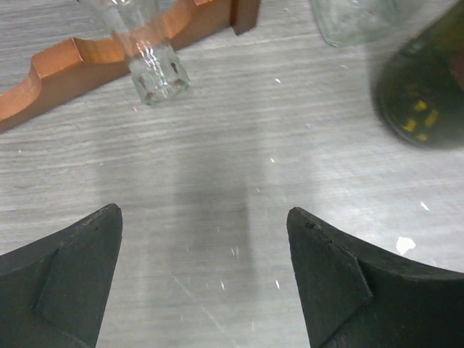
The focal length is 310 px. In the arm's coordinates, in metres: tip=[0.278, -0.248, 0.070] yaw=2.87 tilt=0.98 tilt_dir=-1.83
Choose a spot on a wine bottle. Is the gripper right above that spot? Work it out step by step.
Wine bottle: at (444, 90)
Where the gripper would land: (206, 212)
Offset right in the picture ≈ 0.109 m
Offset up in the picture ≈ 0.054 m
Picture right, in the arm's axes = (cos(yaw), sin(yaw)) = (cos(2.87), sin(2.87)) = (-0.963, 0.268)
Picture up, in the arm's axes = (-sin(yaw), cos(yaw)) = (-0.268, -0.963)
Move = offset right × picture right + offset up × picture up = 0.109 × (-0.963, 0.268) + 0.054 × (-0.268, -0.963) = (-0.119, -0.023) m
Target = tip + move = (0.278, -0.248) + (-0.119, -0.023) = (0.159, -0.271) m
Distance to move = √((-0.119)² + (-0.023)²) = 0.121 m
Lined up (within 0.02 m)? 0.121 ≥ 0.02, so no
